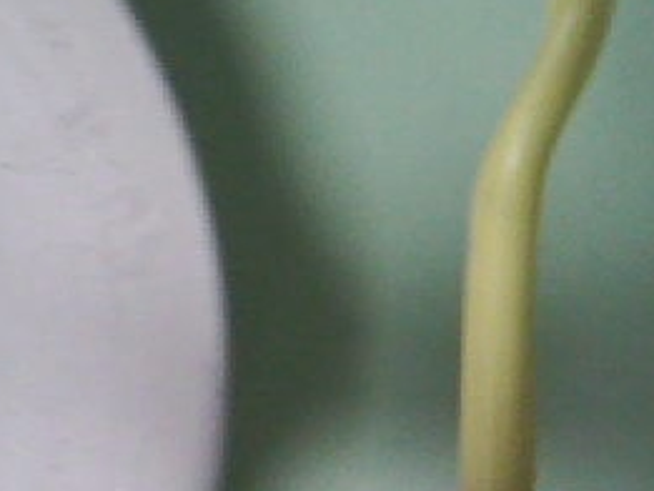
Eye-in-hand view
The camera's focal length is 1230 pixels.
The surface at (229, 469) appears at a camera distance of 0.193 m.
The surface at (534, 41) appears at a camera distance of 0.186 m.
The camera depth at the surface at (241, 321) is 0.193 m.
The nearer to the camera, of the surface at (519, 244) and the surface at (597, 296), is the surface at (519, 244).
